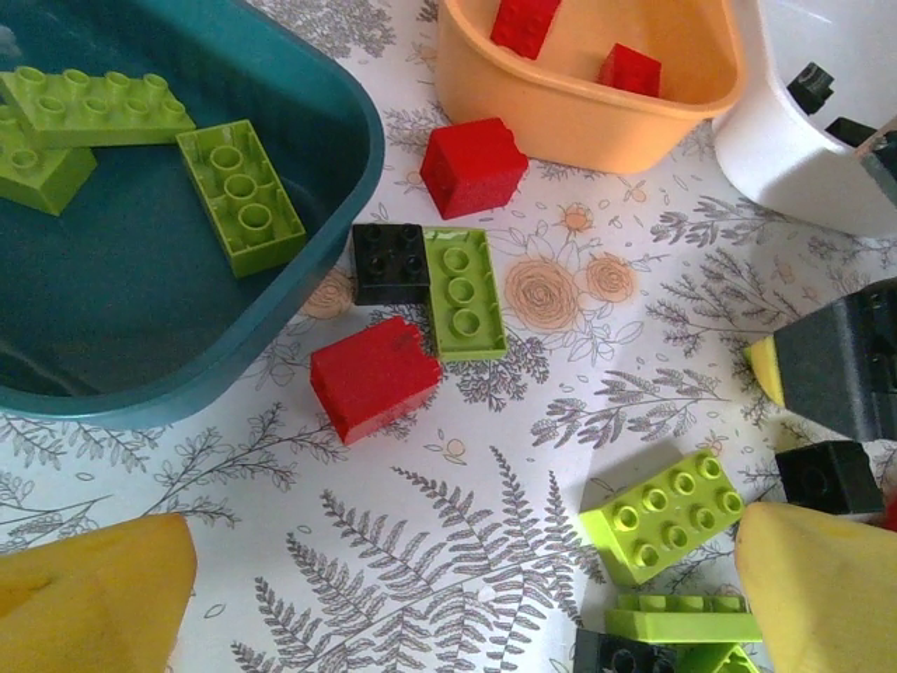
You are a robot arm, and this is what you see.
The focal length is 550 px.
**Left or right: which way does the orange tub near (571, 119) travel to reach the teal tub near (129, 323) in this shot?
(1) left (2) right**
1

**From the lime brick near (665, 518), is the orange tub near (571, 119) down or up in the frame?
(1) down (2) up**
2

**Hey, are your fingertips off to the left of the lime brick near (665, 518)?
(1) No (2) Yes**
2

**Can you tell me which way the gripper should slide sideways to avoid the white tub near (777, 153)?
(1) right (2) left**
2

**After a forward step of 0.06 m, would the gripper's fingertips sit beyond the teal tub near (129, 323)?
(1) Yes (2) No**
2

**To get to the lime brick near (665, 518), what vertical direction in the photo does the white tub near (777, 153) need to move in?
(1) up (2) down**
2

